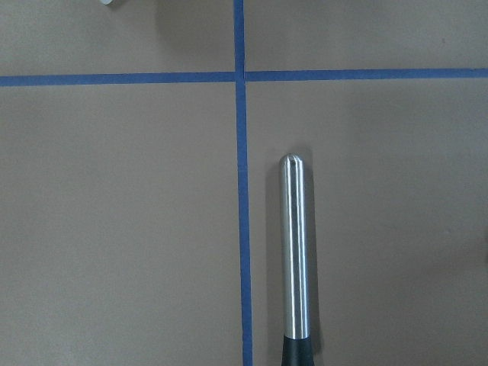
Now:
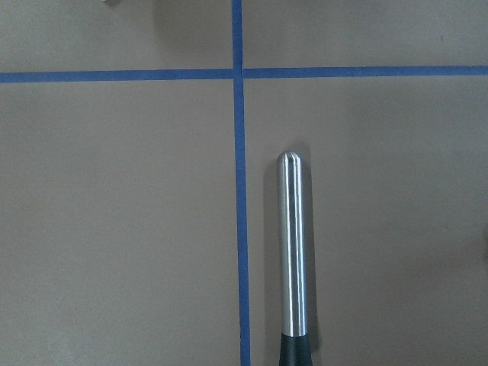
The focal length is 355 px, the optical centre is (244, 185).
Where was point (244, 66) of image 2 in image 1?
[246, 69]
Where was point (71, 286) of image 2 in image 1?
[73, 288]
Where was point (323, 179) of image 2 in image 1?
[325, 182]
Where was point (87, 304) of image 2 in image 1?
[89, 307]
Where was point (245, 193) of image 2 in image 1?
[247, 195]
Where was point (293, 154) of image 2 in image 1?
[295, 157]
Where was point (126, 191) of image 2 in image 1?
[128, 194]
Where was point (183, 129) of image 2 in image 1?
[185, 132]
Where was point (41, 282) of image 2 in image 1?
[44, 285]
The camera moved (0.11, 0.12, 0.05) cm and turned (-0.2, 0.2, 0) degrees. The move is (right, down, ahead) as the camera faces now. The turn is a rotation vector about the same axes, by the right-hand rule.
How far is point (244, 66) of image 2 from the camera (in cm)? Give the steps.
Match in image 1: (246, 69)
Lens distortion: small
With the camera's turn undone = (246, 69) rotated by (0.2, -0.2, 0) degrees = (245, 68)
Shift in y = 68 - 66 = 2 px, too small to triangulate
Depth by eye: about 34.6 cm
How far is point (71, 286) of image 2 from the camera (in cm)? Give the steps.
Match in image 1: (73, 288)
Lens distortion: small
With the camera's turn undone = (73, 288) rotated by (0.2, -0.2, 0) degrees = (72, 287)
Shift in x = 72 - 71 = 1 px, too small to triangulate
Depth by eye: about 34.4 cm
